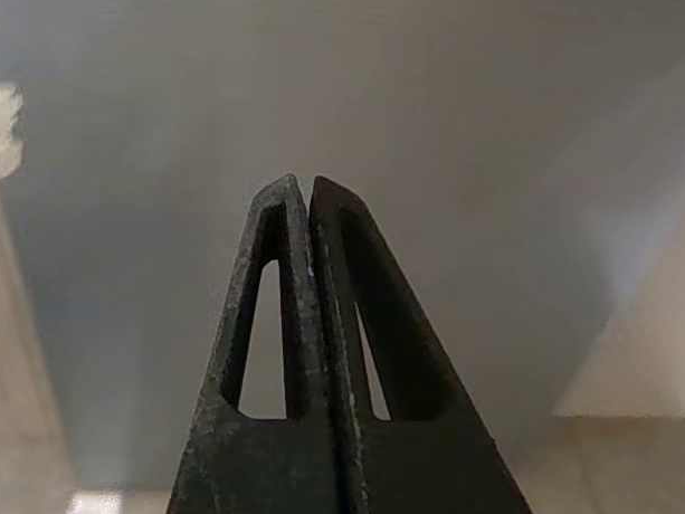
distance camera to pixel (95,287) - 76 cm
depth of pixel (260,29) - 56 cm
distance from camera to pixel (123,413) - 94 cm
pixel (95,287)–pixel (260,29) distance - 35 cm
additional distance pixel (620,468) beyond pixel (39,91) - 66 cm
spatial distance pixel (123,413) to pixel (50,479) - 23 cm
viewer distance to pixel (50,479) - 105 cm
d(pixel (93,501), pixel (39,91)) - 71 cm
